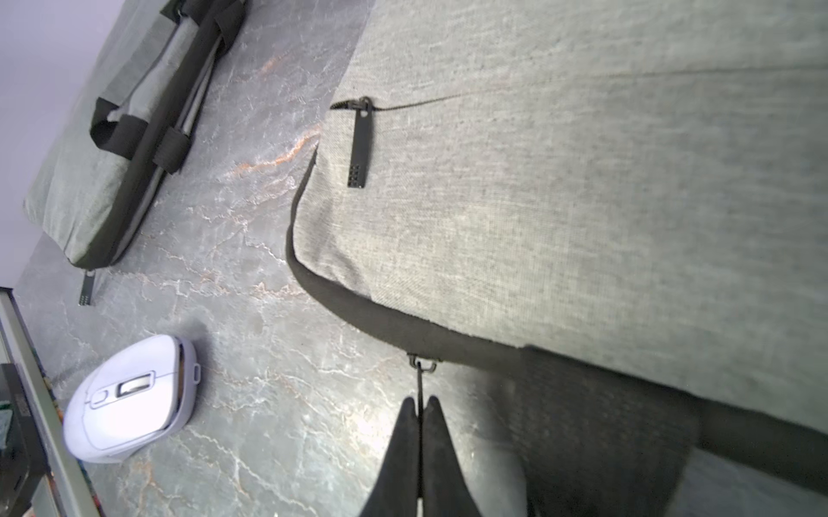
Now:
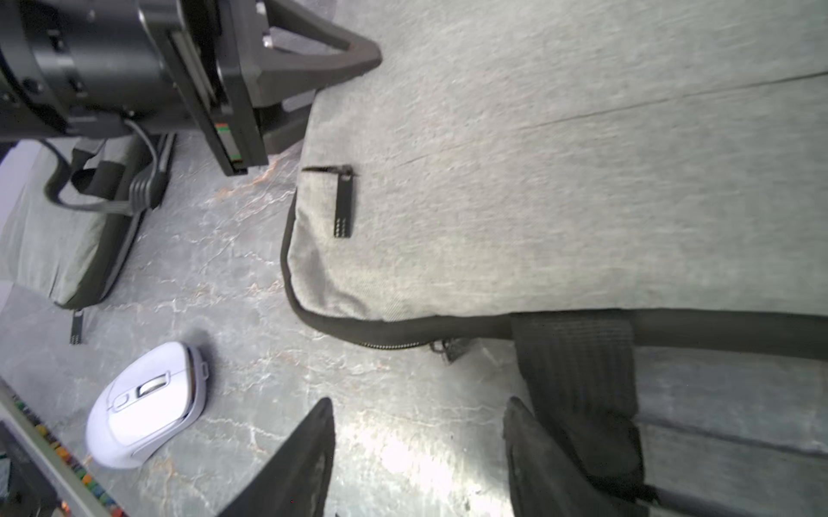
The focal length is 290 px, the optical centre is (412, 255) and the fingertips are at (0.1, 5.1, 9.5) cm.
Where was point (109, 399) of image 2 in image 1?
[88, 391]
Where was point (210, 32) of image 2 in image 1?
out of view
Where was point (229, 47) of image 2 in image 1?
out of view
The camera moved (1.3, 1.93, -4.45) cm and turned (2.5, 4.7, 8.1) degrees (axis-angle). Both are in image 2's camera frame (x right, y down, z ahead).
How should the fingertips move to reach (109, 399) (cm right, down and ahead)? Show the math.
Same point in image 1: (88, 391)
Lens distortion: small
With the camera's turn undone = (88, 391) rotated by (-2.5, -4.7, -8.1) degrees = (46, 474)
Shift in y = 474 - 399 = 75 px
Pixels from centre = 474 - 255 = 219 px
Depth = (focal length * move down - pixels from centre * move ahead) / shift = (290 * 1.93 - 219 * (-4.45)) / 75 = (559.7 - (-974.55)) / 75 = 1534.25 / 75 = 20.5 cm
Right of the camera: about -21.5 cm
Down from the camera: about 9.6 cm
Offset = (right, down, depth) - fingertips = (-21.5, 9.6, 20.5) - (0.1, 5.1, 9.5) = (-21.6, 4.5, 11.0) cm
Would the fingertips close on that exact spot? no
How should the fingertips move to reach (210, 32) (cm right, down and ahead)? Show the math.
Same point in image 1: out of view, so can't triangulate
Depth by eye: about 12.9 cm
Right of the camera: about -9.1 cm
Down from the camera: about -9.3 cm
Offset = (right, down, depth) - fingertips = (-9.1, -9.3, 12.9) - (0.1, 5.1, 9.5) = (-9.2, -14.4, 3.4) cm
Would the fingertips close on that exact spot? no
